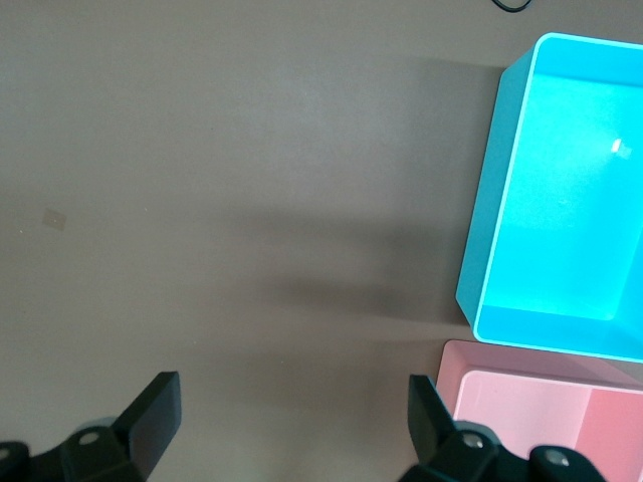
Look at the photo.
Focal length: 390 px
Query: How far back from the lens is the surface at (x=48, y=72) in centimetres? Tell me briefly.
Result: 47.8 centimetres.
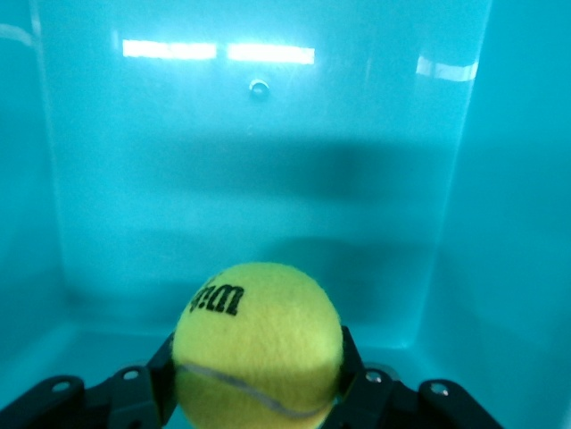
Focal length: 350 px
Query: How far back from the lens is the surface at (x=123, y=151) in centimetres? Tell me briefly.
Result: 18.0 centimetres.
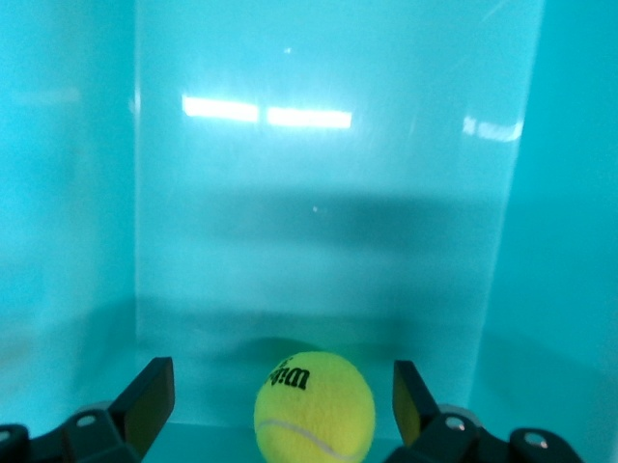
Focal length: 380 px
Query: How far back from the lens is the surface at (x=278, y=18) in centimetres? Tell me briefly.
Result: 19.6 centimetres.
